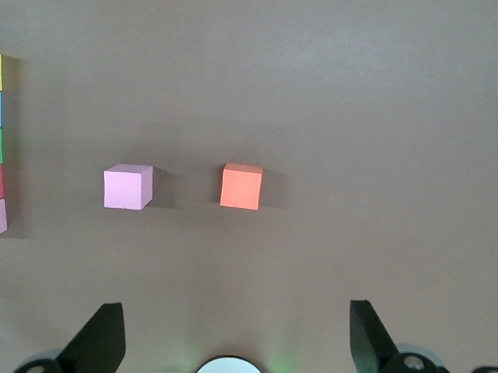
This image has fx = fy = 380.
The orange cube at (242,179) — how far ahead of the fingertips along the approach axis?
44.5 centimeters
